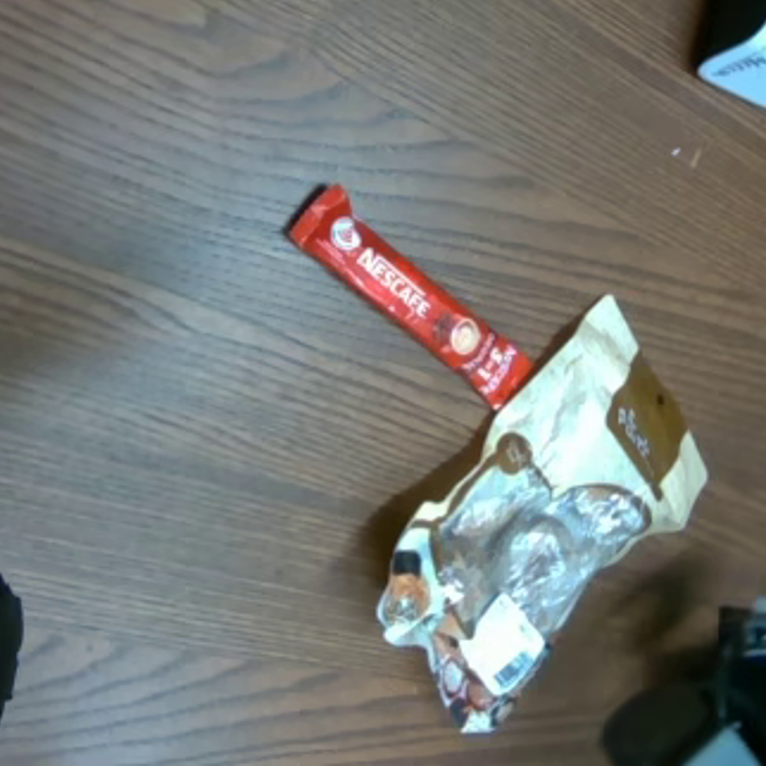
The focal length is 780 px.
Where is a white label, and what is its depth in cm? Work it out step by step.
Position in the image: (505, 645)
Edges: (476, 672), (526, 622)
Size in the image = sqrt((526 - 476)^2 + (672 - 622)^2) = 71 px
Actual size: about 3.8 cm
Distance from the camera = focal length * actual size / size in the image = 780 * 3.8 / 71 = 41.7 cm
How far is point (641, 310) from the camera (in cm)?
46.6
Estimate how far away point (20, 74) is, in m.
0.309
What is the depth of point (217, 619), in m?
0.375
